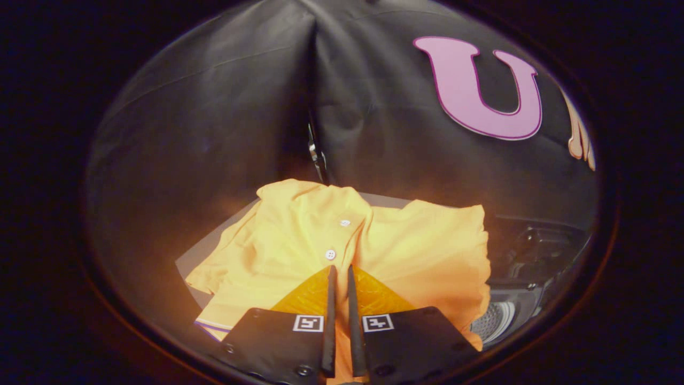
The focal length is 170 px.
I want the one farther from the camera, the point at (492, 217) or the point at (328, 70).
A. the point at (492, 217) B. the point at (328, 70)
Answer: A
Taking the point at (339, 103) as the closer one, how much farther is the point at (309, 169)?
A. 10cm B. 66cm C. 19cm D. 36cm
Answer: A
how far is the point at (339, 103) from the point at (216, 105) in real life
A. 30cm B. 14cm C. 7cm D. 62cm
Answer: A
